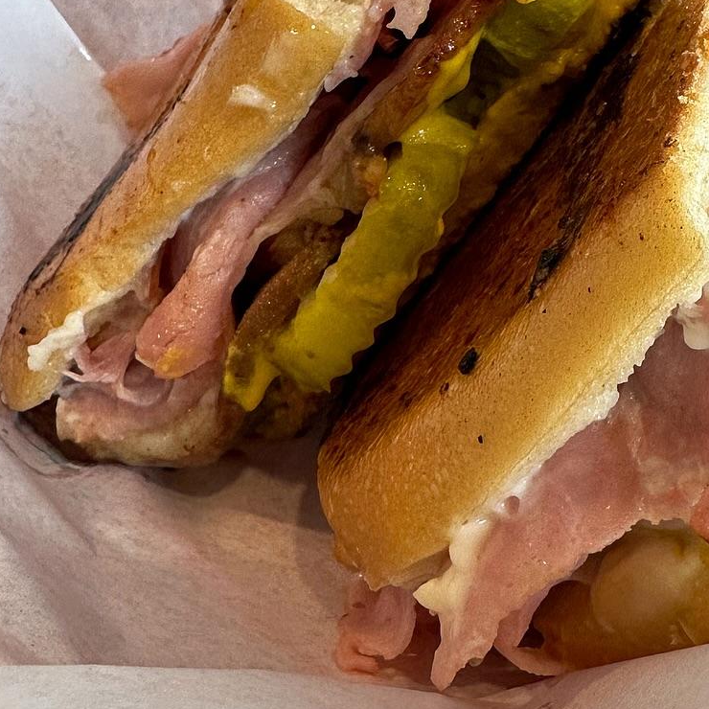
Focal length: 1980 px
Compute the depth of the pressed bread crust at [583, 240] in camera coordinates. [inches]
9.4 inches
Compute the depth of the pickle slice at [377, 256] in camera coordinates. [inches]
10.9 inches
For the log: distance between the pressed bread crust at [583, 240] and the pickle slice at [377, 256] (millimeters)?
48 millimeters
